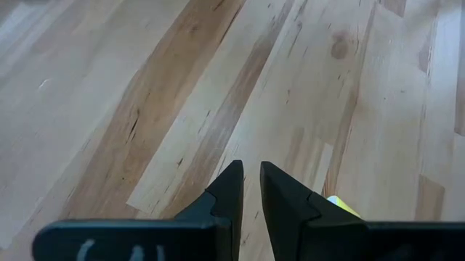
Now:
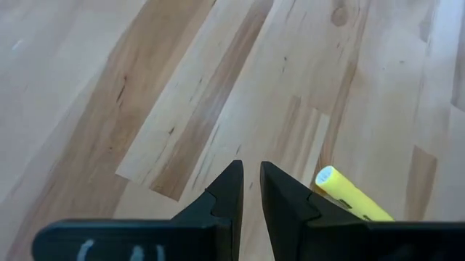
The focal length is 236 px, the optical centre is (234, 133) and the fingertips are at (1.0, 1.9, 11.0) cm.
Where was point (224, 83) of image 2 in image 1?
[231, 115]
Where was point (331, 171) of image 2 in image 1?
[336, 200]
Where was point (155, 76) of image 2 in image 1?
[166, 109]
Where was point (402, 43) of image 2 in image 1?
[401, 74]
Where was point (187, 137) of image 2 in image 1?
[194, 168]
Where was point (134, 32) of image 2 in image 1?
[148, 69]
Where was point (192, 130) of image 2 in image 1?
[199, 162]
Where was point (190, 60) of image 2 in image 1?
[199, 94]
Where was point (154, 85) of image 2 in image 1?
[165, 118]
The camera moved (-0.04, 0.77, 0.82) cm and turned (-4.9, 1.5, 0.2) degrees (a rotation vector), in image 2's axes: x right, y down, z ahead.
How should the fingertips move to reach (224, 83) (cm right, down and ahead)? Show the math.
In image 1: (231, 115)
Lens distortion: small
Without the rotation = (231, 115) rotated by (4.9, -1.5, -0.2) degrees = (225, 95)
Parallax in y = 95 - 83 = 12 px
Pixels from centre = 95 - 133 = -38 px
Depth = (focal length × move down - pixels from centre × move ahead) / parallax = (236 × 0.77 - (-38) × 0.82) / 12 = (181.72 - (-31.16)) / 12 = 212.88 / 12 = 17.7 cm
Right of the camera = (x - centre x) × depth / focal length = (224 - 234) × 17.7 / 236 = -0.8 cm
Down from the camera = (y - centre y) × depth / focal length = (83 - 133) × 17.7 / 236 = -3.8 cm
Offset = (right, down, depth) - fingertips = (-0.8, -3.8, 17.7) - (1.0, 1.9, 11.0) = (-1.8, -5.7, 6.7) cm
Between the fingers? no
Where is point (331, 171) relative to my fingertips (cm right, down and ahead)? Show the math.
In image 1: (336, 200)
Lens distortion: small
Without the rotation = (336, 200) rotated by (4.9, -1.5, -0.2) degrees = (327, 178)
Parallax in y = 178 - 171 = 7 px, too small to triangulate
Depth ≈ 17.5 cm
Right of the camera = (x - centre x) × depth / focal length = (331 - 234) × 17.5 / 236 = 7.2 cm
Down from the camera = (y - centre y) × depth / focal length = (171 - 133) × 17.5 / 236 = 2.8 cm
Offset = (right, down, depth) - fingertips = (7.2, 2.8, 17.5) - (1.0, 1.9, 11.0) = (6.2, 0.9, 6.5) cm
Between the fingers? no
